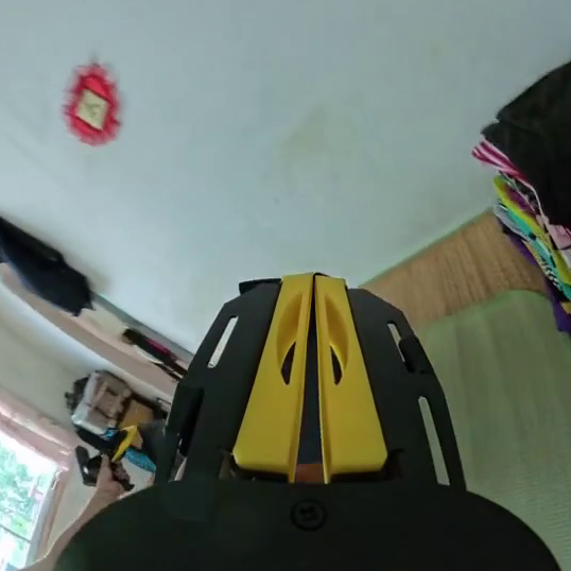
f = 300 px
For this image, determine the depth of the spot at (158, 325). It's roughly 198.8 cm from the lens.
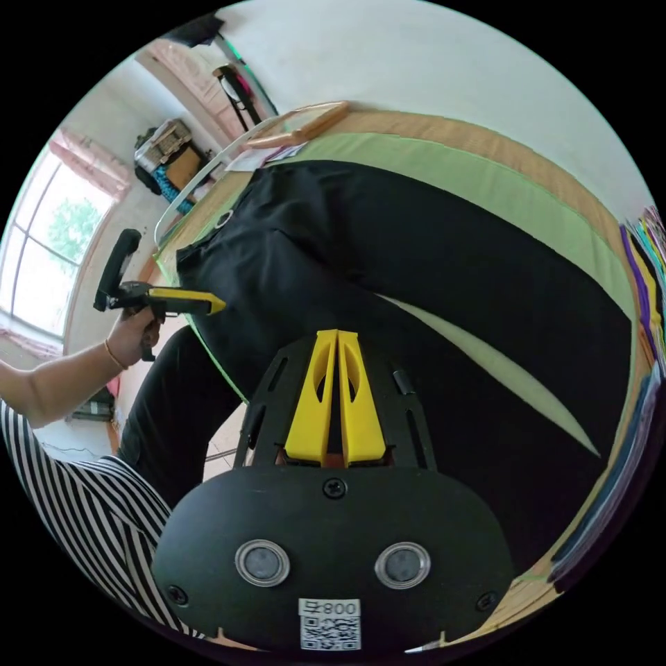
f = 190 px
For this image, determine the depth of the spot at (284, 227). It's roughly 42.3 cm from the lens.
